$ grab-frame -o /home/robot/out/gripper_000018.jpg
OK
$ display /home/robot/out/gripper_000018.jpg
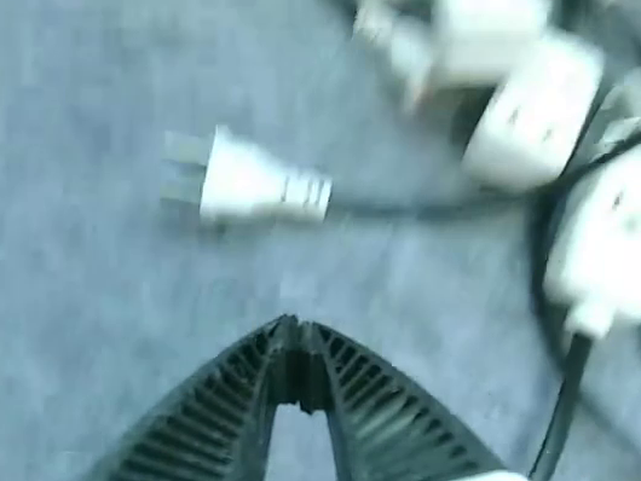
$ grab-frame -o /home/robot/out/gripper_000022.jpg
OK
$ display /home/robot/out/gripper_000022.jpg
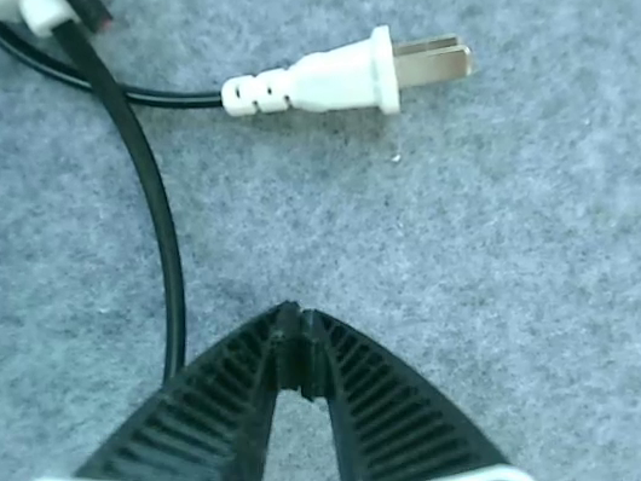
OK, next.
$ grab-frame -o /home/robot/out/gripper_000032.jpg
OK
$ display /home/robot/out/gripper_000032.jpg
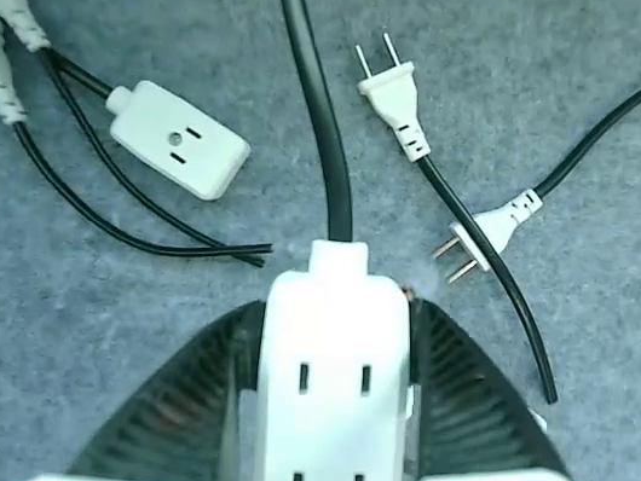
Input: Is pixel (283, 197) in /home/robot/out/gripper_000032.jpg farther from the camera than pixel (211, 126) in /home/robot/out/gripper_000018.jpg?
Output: Yes
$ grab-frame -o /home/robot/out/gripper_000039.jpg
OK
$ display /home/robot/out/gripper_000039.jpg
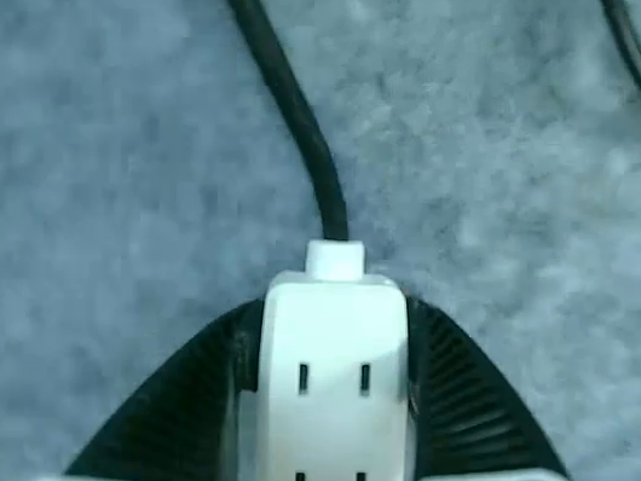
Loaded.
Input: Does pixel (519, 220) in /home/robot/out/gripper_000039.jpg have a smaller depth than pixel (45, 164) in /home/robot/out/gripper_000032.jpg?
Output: Yes
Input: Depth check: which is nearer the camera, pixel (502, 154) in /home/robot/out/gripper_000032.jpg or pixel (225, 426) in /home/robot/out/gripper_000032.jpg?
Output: Pixel (225, 426) in /home/robot/out/gripper_000032.jpg
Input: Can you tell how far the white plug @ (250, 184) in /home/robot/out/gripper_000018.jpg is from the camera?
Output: ~170 mm
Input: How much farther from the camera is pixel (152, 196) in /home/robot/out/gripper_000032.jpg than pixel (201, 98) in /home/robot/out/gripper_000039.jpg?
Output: 121 mm
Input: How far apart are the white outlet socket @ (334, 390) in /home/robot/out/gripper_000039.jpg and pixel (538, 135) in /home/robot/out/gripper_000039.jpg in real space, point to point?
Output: ~70 mm
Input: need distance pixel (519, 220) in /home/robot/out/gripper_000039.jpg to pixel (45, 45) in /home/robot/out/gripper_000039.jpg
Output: ~112 mm
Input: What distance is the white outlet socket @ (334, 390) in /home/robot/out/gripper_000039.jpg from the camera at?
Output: ~114 mm
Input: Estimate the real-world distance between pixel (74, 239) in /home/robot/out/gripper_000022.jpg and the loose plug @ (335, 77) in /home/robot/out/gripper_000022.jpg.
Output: ~79 mm
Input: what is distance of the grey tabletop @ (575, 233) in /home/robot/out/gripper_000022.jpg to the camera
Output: ~139 mm
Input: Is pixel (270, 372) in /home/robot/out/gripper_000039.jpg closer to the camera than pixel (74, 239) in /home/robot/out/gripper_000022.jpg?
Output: Yes
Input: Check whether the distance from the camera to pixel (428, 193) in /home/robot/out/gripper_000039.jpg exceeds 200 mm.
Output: No
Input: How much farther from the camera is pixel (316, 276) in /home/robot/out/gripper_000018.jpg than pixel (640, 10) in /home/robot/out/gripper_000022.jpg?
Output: 39 mm
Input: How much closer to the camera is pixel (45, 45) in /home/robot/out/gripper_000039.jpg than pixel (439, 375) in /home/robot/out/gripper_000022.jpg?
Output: 28 mm
